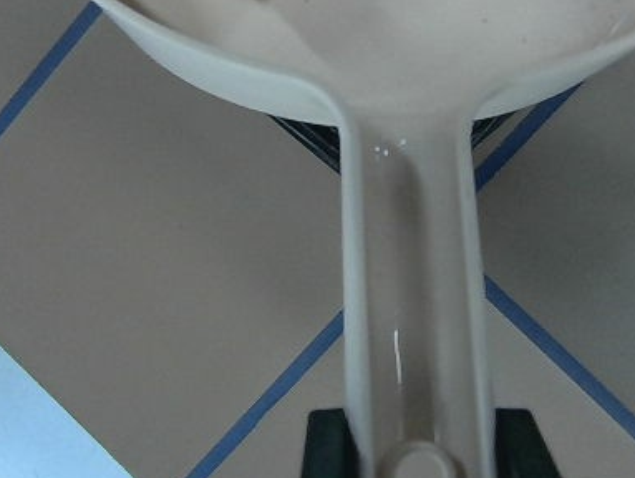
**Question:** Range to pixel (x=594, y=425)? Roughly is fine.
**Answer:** Approx. 45 centimeters.

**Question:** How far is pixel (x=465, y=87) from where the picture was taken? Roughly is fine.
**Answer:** Approx. 23 centimeters.

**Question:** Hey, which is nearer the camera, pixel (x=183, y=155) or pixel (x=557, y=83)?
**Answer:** Pixel (x=557, y=83).

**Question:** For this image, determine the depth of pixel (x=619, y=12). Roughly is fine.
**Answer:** Approx. 22 centimeters.

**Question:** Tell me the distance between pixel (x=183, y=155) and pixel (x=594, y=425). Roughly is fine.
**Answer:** Approx. 29 centimeters.

